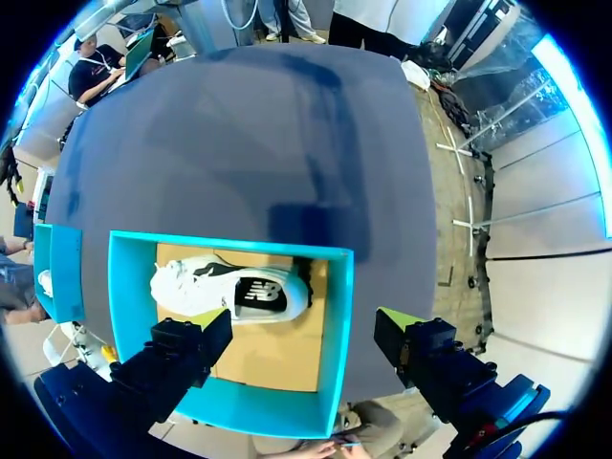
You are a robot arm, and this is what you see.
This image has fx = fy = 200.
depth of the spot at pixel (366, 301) 35.3 cm
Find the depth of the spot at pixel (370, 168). 38.3 cm
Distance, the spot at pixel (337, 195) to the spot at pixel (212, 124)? 33.0 cm
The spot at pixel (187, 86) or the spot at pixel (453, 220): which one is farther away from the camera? the spot at pixel (453, 220)
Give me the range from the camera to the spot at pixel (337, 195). 37.4 cm
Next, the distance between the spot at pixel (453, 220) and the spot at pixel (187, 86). 166.2 cm
